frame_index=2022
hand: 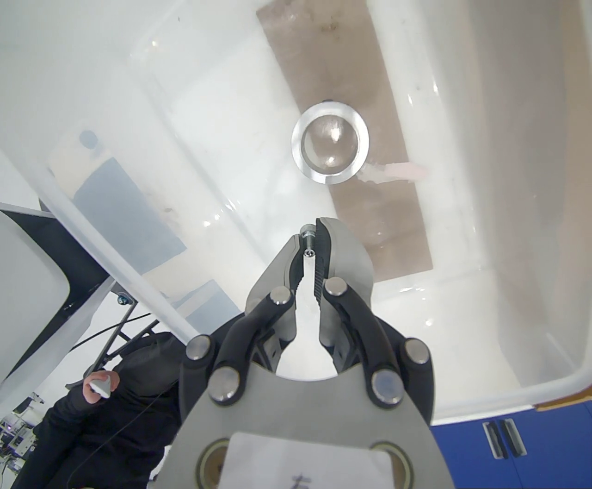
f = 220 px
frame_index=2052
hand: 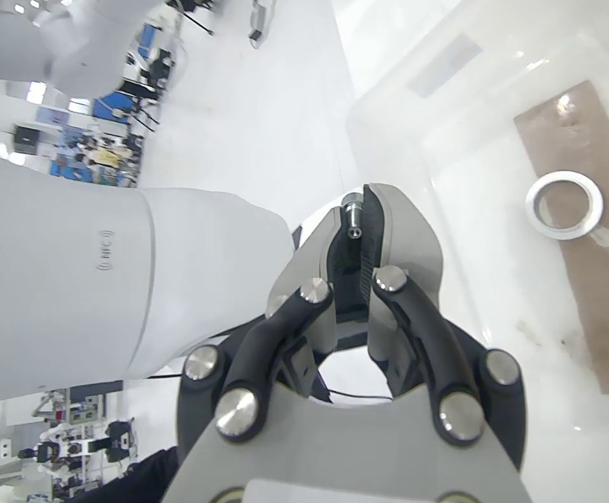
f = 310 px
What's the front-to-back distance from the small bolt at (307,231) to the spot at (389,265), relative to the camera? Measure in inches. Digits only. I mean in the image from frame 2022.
2.8
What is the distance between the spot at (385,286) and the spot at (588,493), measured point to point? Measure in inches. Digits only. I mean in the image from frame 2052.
10.1
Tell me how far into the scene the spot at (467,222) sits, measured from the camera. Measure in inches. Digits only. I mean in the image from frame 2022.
6.7
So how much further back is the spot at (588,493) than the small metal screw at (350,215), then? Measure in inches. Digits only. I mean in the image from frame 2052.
2.9
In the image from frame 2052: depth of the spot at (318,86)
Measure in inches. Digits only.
58.7
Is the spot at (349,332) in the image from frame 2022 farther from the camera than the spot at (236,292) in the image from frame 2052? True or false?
False
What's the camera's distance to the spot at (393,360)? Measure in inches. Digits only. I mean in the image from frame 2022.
2.5
